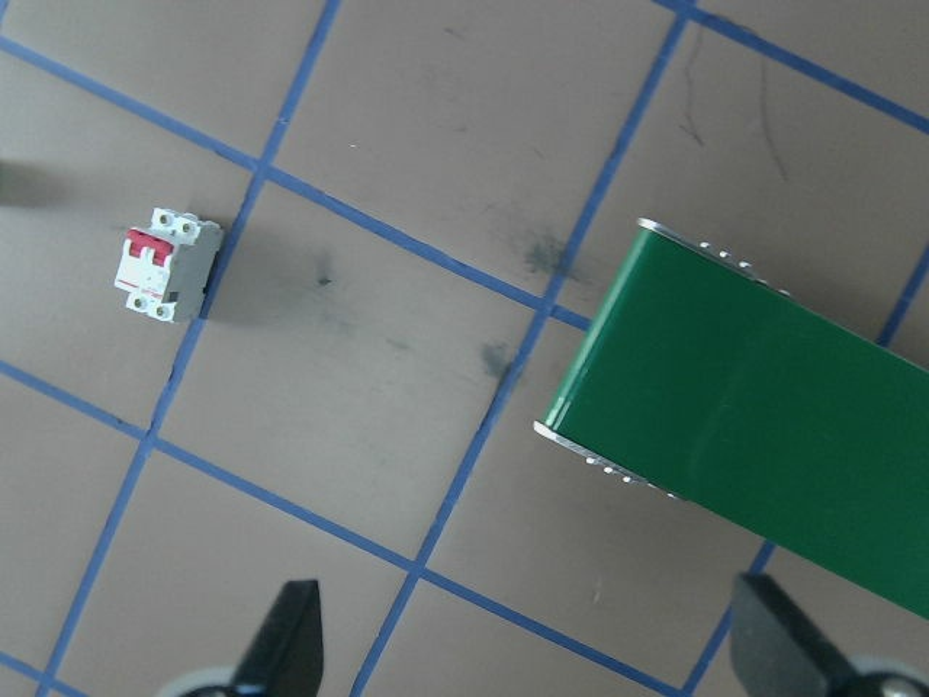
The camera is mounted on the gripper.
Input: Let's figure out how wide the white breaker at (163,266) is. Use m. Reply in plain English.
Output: Measured across, the white breaker at (163,266) comes to 0.069 metres.
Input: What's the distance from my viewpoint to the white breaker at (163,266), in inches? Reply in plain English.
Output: In this image, the depth of the white breaker at (163,266) is roughly 18.4 inches.
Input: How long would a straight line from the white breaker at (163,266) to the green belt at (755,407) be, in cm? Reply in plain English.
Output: The real-world distance between the white breaker at (163,266) and the green belt at (755,407) is approximately 41.8 centimetres.
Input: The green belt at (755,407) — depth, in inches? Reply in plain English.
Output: The estimated depth of the green belt at (755,407) from the camera is 17.8 inches.
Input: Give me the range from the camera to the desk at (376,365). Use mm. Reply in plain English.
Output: The desk at (376,365) is at a depth of 535 millimetres.
